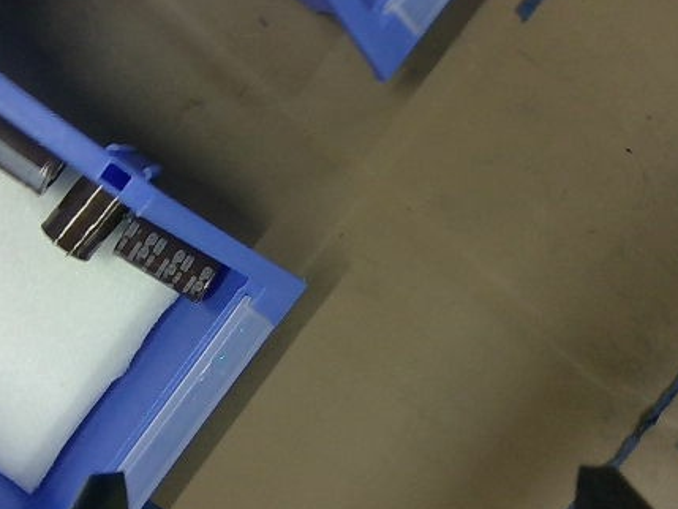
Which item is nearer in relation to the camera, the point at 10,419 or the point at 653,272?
the point at 10,419

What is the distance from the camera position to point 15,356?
1.288 ft

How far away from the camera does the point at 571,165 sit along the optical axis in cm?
45.2

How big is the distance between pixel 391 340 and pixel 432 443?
72mm

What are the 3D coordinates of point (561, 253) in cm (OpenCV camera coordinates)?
(13.7, -0.1, 46.0)

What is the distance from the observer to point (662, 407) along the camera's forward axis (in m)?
0.486

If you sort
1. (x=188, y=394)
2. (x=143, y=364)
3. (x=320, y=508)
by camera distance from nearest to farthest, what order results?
(x=188, y=394)
(x=143, y=364)
(x=320, y=508)

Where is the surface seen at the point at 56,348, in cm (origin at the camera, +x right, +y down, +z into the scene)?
(-15.5, 5.2, 39.5)

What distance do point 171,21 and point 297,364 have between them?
21.4 centimetres

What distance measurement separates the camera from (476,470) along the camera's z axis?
1.556 feet

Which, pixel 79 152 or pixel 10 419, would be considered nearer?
pixel 79 152

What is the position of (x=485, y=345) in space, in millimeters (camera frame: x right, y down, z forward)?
(91, 56, 462)

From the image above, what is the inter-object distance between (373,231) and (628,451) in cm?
22.2

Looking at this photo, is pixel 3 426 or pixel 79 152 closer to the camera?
pixel 79 152

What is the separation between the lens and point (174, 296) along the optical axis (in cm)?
40.3

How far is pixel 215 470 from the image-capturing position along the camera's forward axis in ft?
1.472

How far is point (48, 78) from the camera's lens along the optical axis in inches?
15.65

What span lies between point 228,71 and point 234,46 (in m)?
0.015

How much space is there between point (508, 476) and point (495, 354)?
8.1 cm

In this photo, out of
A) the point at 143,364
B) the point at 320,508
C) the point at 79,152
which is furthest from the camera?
the point at 320,508

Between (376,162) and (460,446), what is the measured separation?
18.7cm

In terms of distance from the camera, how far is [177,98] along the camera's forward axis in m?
0.410

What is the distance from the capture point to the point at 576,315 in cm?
46.7
